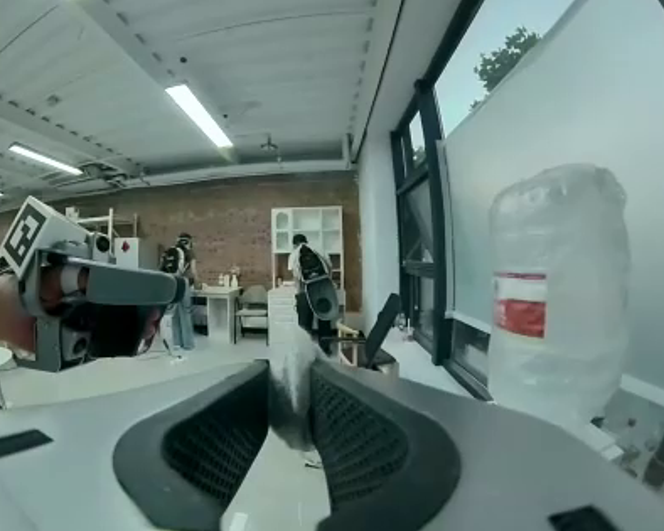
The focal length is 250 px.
At which pixel can you see a white shelf, and how far away, in feet?
Answer: x=327, y=225, 12.2 ft
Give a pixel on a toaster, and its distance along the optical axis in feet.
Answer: I can't answer that: there isn't a toaster in the photo.
Depth estimate for the spot at x=432, y=193, please. Measure in feet.
Answer: It's roughly 6.0 ft from the lens.
Can you see a brick wall?
Answer: Yes.
